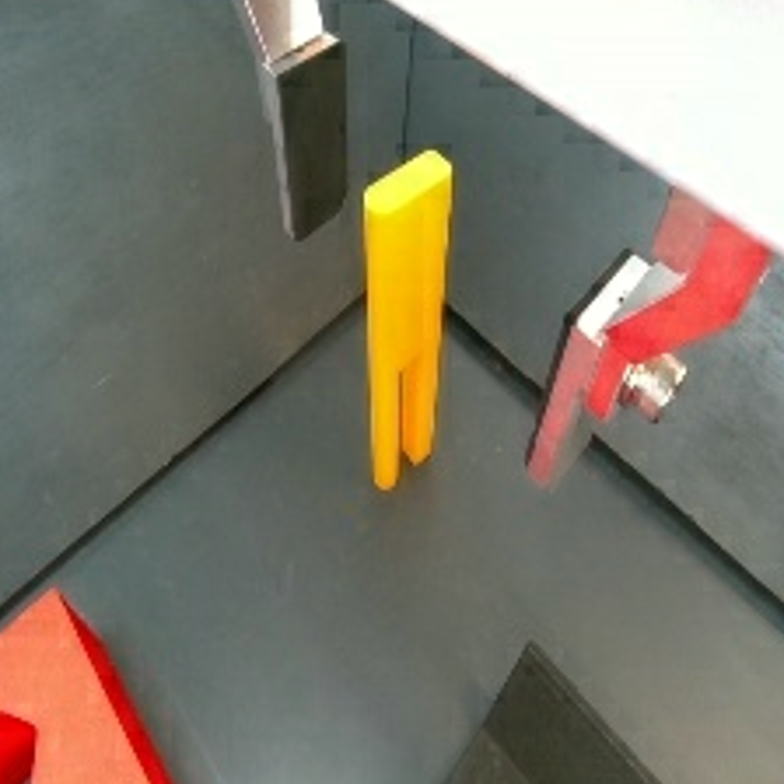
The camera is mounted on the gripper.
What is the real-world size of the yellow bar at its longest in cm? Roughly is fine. 15 cm
